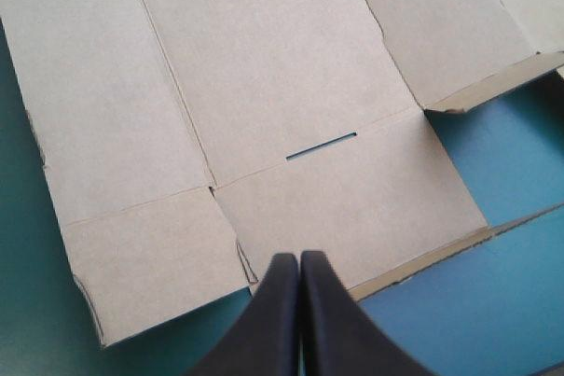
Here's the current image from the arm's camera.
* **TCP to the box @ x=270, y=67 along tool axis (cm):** 25.5
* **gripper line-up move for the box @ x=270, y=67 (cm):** 1.8 left; 1.6 up
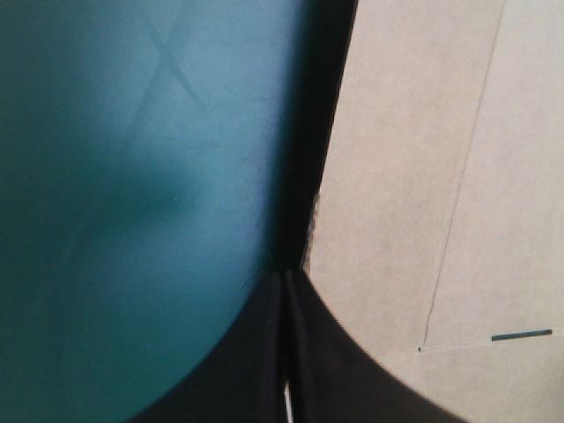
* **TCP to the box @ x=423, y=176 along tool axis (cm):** 10.8
